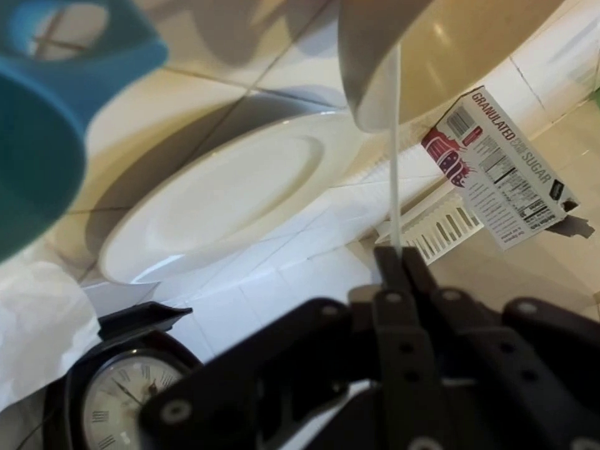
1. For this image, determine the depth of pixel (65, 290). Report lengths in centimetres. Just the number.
28
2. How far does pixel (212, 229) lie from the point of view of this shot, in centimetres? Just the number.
38
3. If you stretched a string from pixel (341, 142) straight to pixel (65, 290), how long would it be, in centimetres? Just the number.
21
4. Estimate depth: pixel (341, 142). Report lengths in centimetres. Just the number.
34
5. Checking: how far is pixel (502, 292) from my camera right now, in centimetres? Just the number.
135
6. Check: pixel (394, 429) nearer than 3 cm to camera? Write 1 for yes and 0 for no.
0
